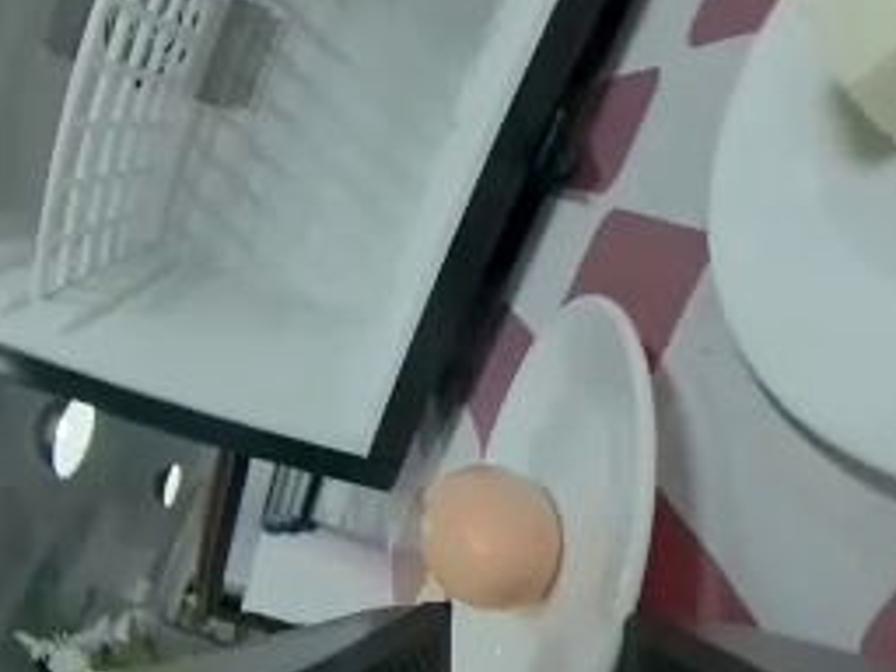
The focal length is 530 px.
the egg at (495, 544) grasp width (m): 0.041
